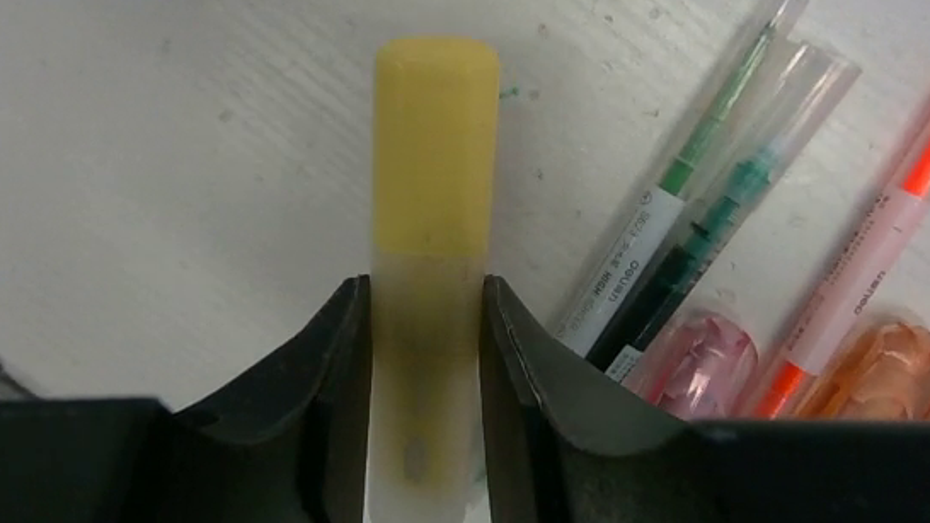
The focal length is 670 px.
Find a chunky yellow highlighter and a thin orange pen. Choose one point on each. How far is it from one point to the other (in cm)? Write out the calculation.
Chunky yellow highlighter: pixel (435, 137), depth ≈ 12.6 cm
Thin orange pen: pixel (900, 208), depth ≈ 15.6 cm
Gap in the image plane ≈ 11.1 cm
Depth gap = 15.6 − 12.6 = 3.0 cm
Straight-line distance = √(gap in the image plane² + depth gap²) = √(11.1² + 3.0²) = 11.5 cm
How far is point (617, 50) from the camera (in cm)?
16.2
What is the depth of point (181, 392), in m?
0.20
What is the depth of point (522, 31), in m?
0.16
